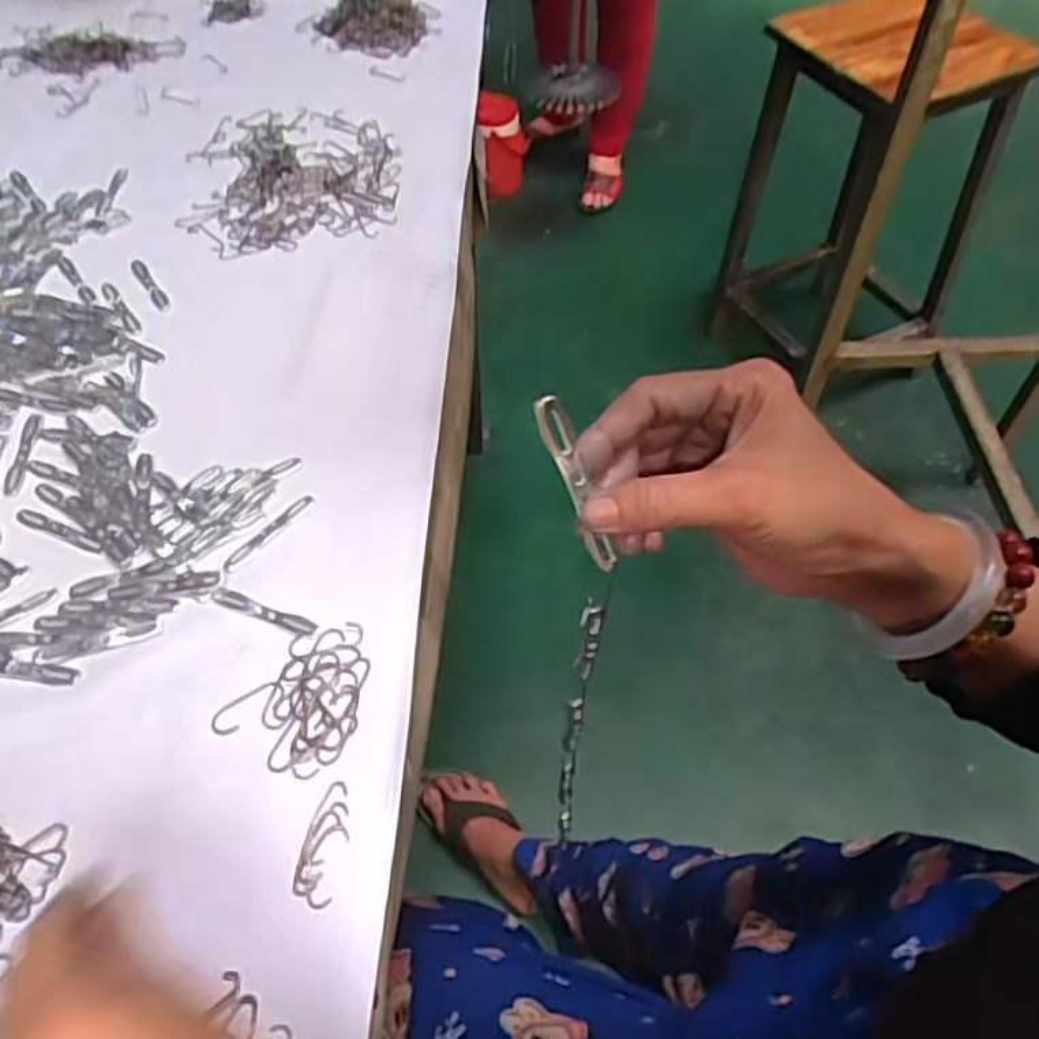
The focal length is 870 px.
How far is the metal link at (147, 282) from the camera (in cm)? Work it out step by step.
Endpoints: (133, 260), (166, 309)
Real size ≈ 4.7 cm
Size in pixels = √((166 − 133)² + (309 − 260)²) = 59 px
Depth = focal length × real size ÷ size in pixels = 870 × 4.7 ÷ 59 = 69.3 cm
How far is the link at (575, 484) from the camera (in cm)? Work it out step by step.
Endpoints: (542, 396), (612, 570)
Real size ≈ 6.6 cm
Size in pixels = √((612 − 542)² + (570 − 396)²) = 188 px
Depth = focal length × real size ÷ size in pixels = 870 × 6.6 ÷ 188 = 30.5 cm
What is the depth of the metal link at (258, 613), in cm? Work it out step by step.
Endpoints: (211, 592), (313, 632)
Real size ≈ 6.4 cm
Size in pixels = √((313 − 211)² + (632 − 592)²) = 110 px
Depth = focal length × real size ÷ size in pixels = 870 × 6.4 ÷ 110 = 50.6 cm
